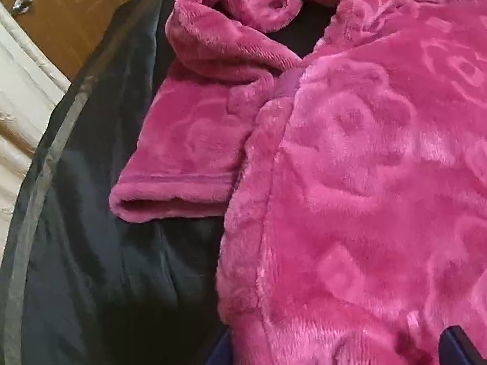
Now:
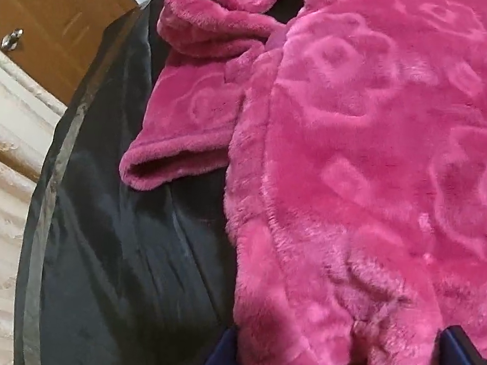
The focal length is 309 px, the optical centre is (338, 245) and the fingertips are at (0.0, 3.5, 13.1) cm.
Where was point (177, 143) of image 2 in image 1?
[169, 188]
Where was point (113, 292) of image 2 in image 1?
[96, 312]
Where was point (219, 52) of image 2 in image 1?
[224, 75]
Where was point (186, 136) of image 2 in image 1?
[180, 182]
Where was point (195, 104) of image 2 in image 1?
[192, 136]
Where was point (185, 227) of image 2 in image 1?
[172, 270]
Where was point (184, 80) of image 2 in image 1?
[184, 100]
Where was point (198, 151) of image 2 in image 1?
[191, 201]
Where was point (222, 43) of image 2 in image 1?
[229, 66]
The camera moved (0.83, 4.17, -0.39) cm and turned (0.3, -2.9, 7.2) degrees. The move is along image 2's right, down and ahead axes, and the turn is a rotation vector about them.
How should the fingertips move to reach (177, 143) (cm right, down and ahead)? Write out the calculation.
Match in image 1: (169, 188)
Lens distortion: too large to triangulate
Depth by eye ≈ 17.8 cm
Right of the camera ≈ -10.8 cm
Down from the camera ≈ -6.8 cm
Offset = (right, down, depth) − fingertips = (-10.8, -6.8, 17.8) − (0.0, 3.5, 13.1) = (-10.8, -10.3, 4.7) cm
Between the fingers? no
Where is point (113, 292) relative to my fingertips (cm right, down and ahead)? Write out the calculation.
Match in image 1: (96, 312)
Lens distortion: too large to triangulate
Depth by eye ≈ 17.8 cm
Right of the camera ≈ -16.3 cm
Down from the camera ≈ 3.4 cm
Offset = (right, down, depth) − fingertips = (-16.3, 3.4, 17.8) − (0.0, 3.5, 13.1) = (-16.3, -0.1, 4.7) cm
Between the fingers? no
